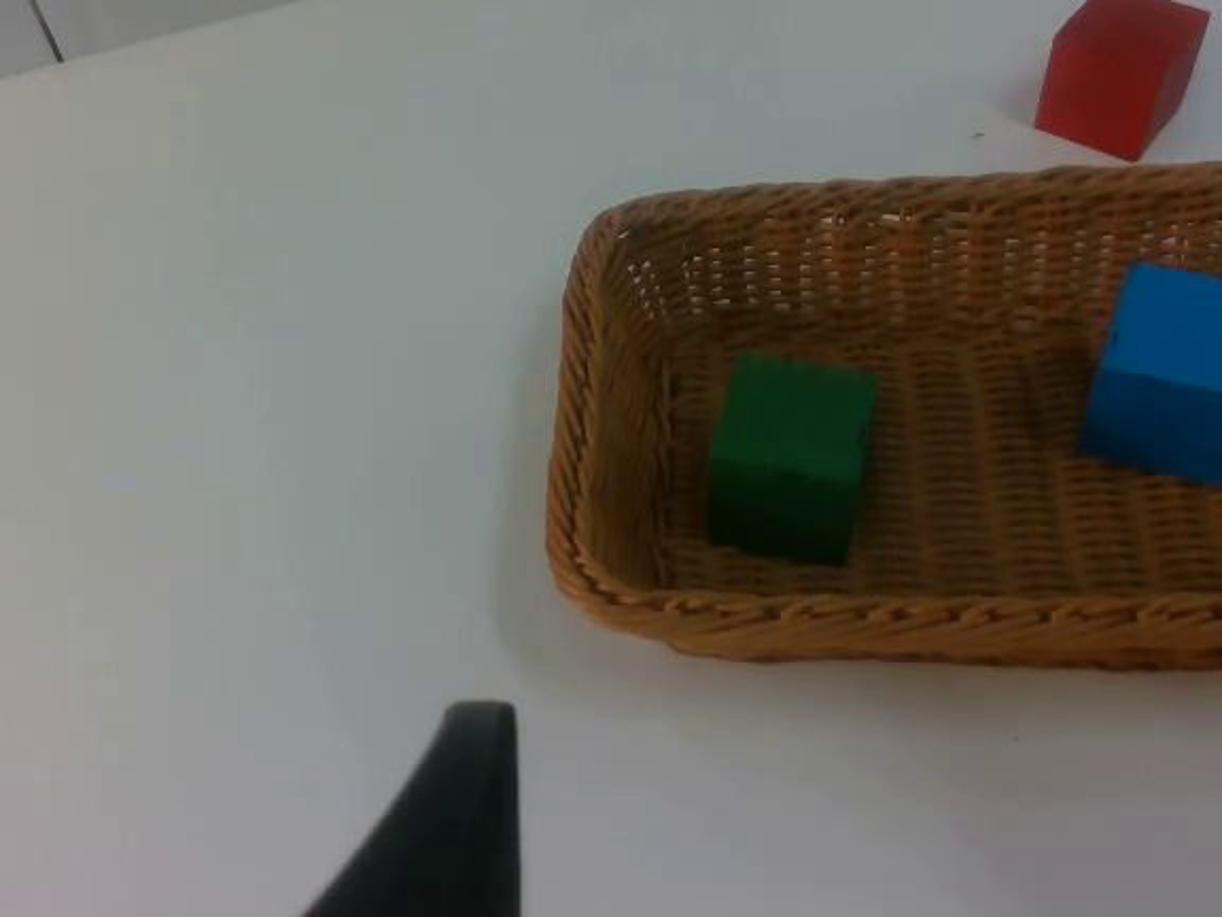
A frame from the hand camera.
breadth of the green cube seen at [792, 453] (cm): 5.0
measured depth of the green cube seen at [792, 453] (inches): 16.5
